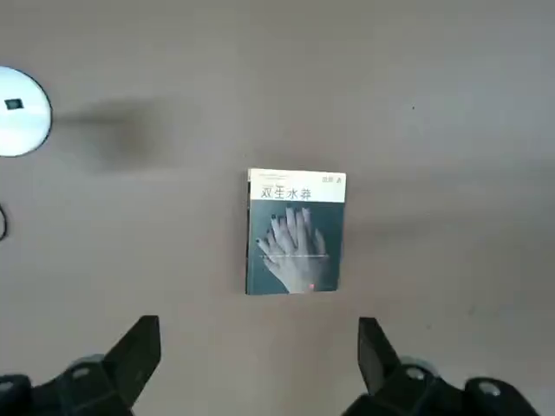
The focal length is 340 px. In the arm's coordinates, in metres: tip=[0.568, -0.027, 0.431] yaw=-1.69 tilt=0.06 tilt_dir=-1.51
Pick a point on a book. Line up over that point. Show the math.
Book: pixel (296, 210)
Going straight down, the gripper lands at: (264, 215)
Error right in the picture ≈ 0.053 m
Error up in the picture ≈ 0.007 m
Picture right, in the arm's axes = (cos(yaw), sin(yaw)) = (cos(-1.69), sin(-1.69)) = (-0.119, -0.993)
Picture up, in the arm's axes = (-sin(yaw), cos(yaw)) = (0.993, -0.119)
Move = error right · picture right + error up · picture up = 0.053 · (-0.119, -0.993) + 0.007 · (0.993, -0.119) = (0.001, -0.053) m
Target = tip + move = (0.568, -0.027) + (0.001, -0.053) = (0.569, -0.080) m
Distance to move = √(0.001² + (-0.053)²) = 0.053 m
Lined up before the move (within 0.02 m)? 0.053 ≥ 0.02, so no
